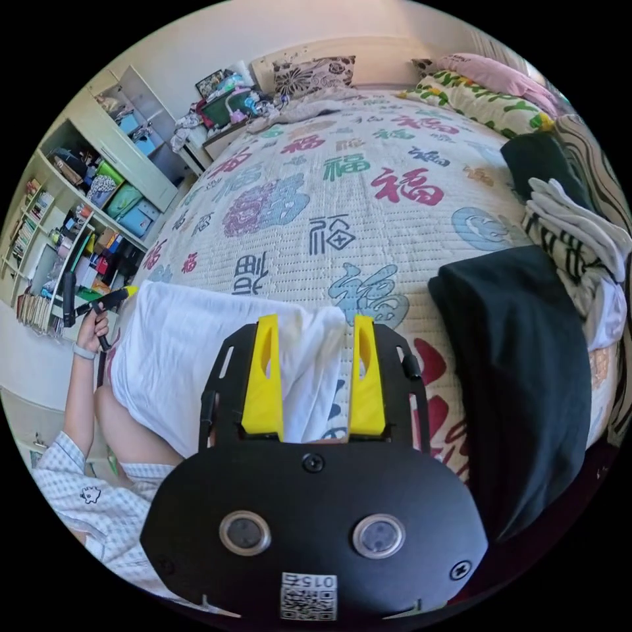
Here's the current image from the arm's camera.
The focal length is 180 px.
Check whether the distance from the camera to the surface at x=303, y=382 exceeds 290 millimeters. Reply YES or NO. NO
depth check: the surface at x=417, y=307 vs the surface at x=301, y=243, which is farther surface at x=301, y=243
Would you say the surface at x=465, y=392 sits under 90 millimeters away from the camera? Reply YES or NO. NO
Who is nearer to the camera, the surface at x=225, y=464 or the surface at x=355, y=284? surface at x=225, y=464
